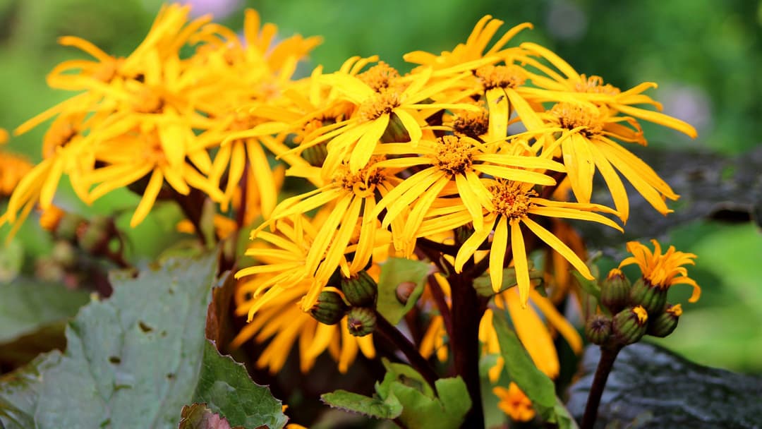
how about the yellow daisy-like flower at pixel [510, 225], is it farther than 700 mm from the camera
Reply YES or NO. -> NO.
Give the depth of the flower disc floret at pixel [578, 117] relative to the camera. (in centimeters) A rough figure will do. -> 43
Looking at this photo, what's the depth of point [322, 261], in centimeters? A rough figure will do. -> 42
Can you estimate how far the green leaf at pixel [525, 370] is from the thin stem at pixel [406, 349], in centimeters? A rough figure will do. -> 5
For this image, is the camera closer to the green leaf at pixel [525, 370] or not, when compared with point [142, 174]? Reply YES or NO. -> YES.
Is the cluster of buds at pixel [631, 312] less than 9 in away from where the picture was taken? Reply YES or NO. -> NO.
